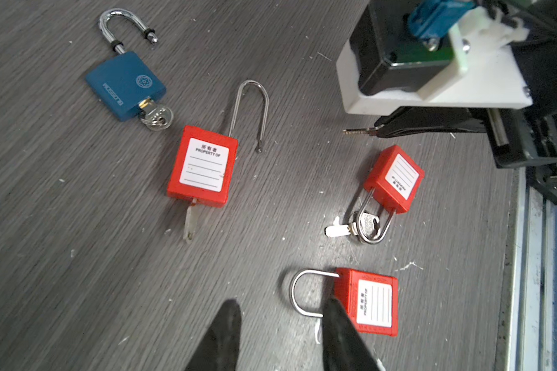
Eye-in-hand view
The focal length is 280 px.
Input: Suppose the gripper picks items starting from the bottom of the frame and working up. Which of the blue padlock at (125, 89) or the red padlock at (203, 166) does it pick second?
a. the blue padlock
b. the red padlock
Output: a.
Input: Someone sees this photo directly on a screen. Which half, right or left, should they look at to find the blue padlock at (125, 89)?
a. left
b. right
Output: a.
